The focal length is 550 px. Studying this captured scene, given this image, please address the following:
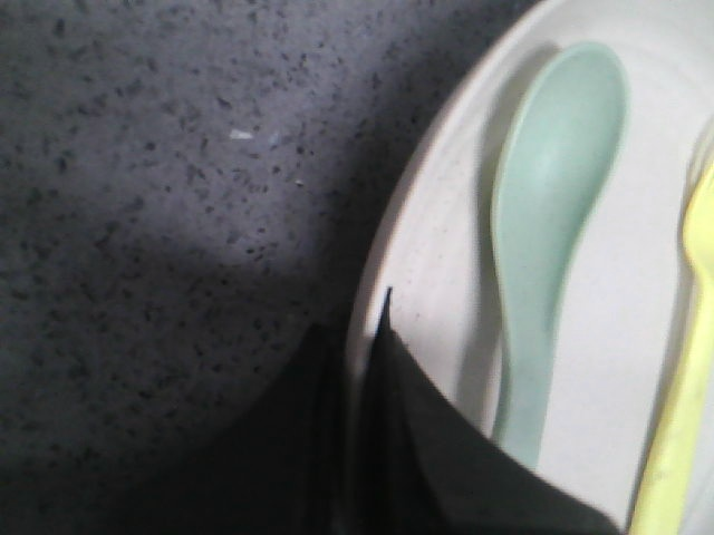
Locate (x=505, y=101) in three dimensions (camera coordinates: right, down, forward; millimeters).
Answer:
(41, -39, 154)

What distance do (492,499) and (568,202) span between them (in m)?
0.128

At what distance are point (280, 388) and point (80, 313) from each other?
4.8 cm

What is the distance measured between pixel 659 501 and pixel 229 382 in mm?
181

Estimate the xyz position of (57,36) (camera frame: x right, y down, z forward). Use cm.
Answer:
(-5.9, -4.1, 10.9)

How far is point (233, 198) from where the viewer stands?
0.129m

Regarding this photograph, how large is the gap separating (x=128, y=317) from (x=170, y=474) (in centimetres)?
5.8

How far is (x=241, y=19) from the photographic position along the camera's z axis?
0.130 meters

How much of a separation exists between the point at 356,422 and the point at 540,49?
11.2 centimetres

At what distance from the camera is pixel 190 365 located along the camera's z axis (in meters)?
0.123

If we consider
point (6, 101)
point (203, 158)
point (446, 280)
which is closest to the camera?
point (6, 101)

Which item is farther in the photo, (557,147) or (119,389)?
(557,147)

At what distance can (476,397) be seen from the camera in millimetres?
165

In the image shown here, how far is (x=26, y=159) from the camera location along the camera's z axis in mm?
106

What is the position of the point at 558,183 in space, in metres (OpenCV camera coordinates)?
(0.061, -0.018, 0.168)

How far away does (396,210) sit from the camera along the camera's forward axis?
116 mm

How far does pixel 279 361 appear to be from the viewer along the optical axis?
134 mm

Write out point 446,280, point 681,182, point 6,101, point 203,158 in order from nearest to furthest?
1. point 6,101
2. point 203,158
3. point 446,280
4. point 681,182

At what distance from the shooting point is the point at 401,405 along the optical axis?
8.6 cm

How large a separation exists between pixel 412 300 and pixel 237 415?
52 mm

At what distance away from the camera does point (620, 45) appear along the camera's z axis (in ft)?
0.567

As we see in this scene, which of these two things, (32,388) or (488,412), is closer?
(32,388)
